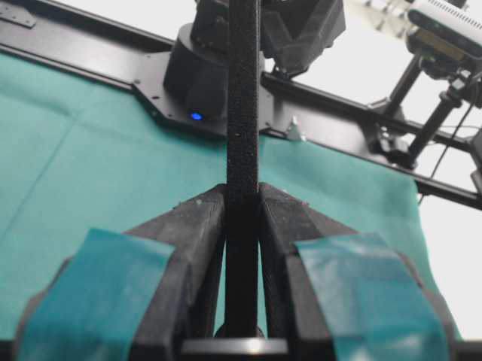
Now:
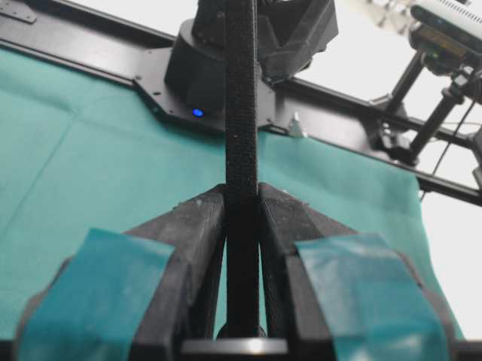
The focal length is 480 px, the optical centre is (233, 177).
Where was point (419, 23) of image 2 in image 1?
[417, 27]
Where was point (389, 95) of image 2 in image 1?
[387, 98]
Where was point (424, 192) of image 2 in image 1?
[422, 196]
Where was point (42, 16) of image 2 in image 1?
[41, 20]
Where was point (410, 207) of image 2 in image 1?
[408, 210]
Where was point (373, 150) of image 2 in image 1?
[371, 154]
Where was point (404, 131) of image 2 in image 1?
[403, 134]
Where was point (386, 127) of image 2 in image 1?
[385, 131]
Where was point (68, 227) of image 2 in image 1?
[68, 230]
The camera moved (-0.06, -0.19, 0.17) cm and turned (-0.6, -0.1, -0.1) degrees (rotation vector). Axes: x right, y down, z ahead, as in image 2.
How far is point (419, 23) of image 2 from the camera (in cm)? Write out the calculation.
In image 1: (417, 27)
Lens distortion: small
With the camera's turn undone = (417, 27) rotated by (0.6, 0.1, 0.1) degrees = (419, 22)
Disparity in y = 22 - 23 = -1 px, too small to triangulate
Depth: about 44.6 cm
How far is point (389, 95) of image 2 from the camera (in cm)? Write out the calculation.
In image 1: (387, 98)
Lens distortion: small
With the camera's turn undone = (387, 98) rotated by (0.6, 0.1, 0.1) degrees = (388, 93)
Disparity in y = 93 - 95 = -2 px, too small to triangulate
Depth: about 81.8 cm
